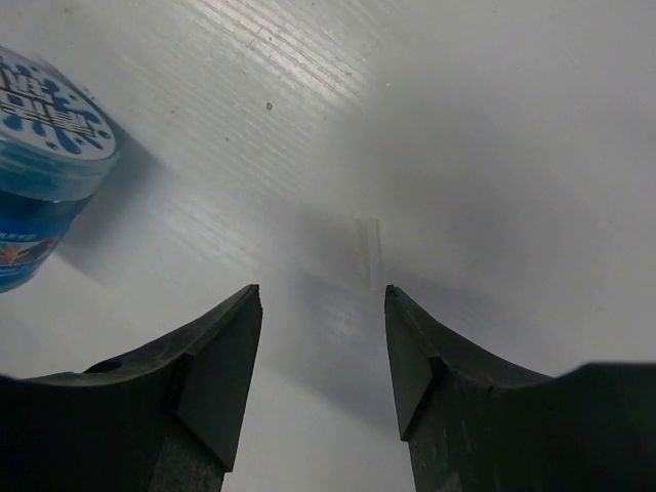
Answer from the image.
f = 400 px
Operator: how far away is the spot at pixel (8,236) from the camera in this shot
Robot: Looks like 13.6 cm.
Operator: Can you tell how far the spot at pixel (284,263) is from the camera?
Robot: It's about 18.4 cm away.
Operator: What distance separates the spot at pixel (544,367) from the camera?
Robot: I'd say 19.0 cm.
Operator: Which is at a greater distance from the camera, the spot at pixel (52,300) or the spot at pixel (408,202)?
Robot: The spot at pixel (52,300) is further away.
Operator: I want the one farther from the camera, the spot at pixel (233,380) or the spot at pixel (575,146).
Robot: The spot at pixel (575,146) is farther.
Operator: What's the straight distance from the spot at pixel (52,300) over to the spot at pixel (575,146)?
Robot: My estimate is 25.0 cm.
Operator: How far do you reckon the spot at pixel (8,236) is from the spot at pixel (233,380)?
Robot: It comes to 9.7 cm.
